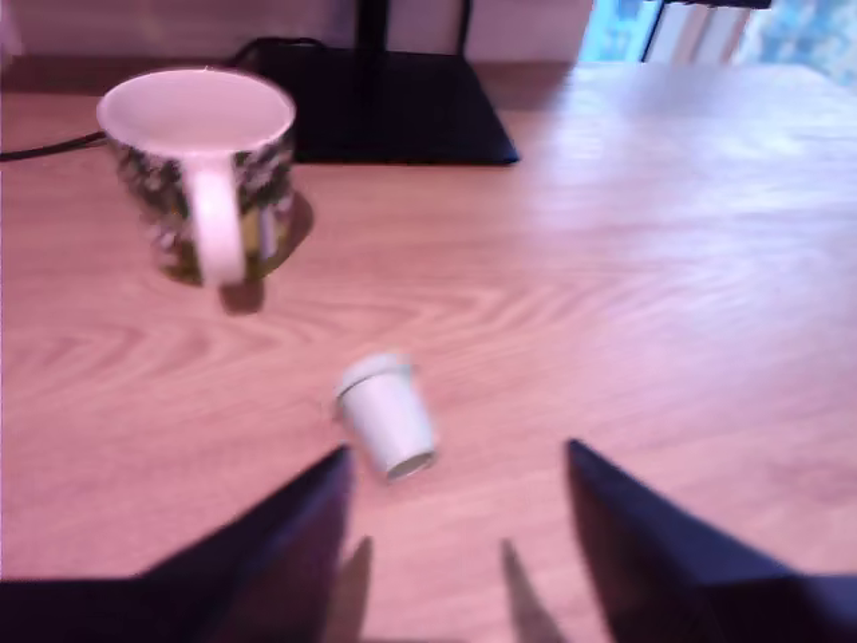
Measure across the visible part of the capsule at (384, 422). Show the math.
Real span ≈ 5.0 cm
Opposite edges: (361, 361), (405, 476)
Span in pixels = √((405 − 361)² + (476 − 361)²) = 123 px
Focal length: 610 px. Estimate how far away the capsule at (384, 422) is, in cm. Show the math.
Depth = focal length × real span ÷ span in pixels = 610 × 5.0 ÷ 123 = 24.8 cm
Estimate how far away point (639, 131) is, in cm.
51.3
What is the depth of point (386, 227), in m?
0.371
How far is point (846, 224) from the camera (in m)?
0.446
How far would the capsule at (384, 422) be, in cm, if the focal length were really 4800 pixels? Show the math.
Depth = focal length × real span ÷ span in pixels = 4800 × 5.0 ÷ 123 = 195.1 cm
